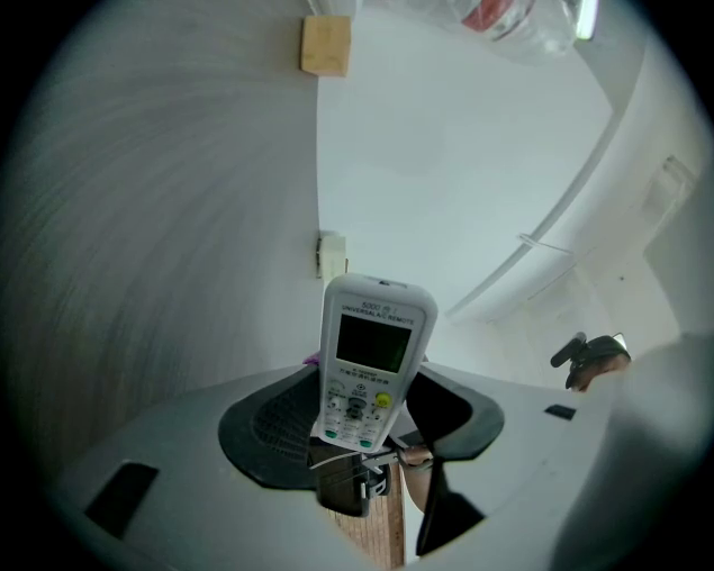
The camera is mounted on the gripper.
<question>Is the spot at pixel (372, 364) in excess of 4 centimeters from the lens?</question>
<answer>Yes.</answer>
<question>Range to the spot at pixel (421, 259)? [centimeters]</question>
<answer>Roughly 101.2 centimeters.</answer>
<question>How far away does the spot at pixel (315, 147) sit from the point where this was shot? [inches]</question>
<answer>Roughly 18.2 inches.</answer>
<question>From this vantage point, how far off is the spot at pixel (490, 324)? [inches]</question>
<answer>Roughly 84.8 inches.</answer>
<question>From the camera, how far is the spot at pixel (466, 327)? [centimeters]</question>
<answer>Roughly 207.9 centimeters.</answer>
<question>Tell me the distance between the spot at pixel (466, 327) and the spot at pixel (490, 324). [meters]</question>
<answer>Roughly 0.532 meters.</answer>
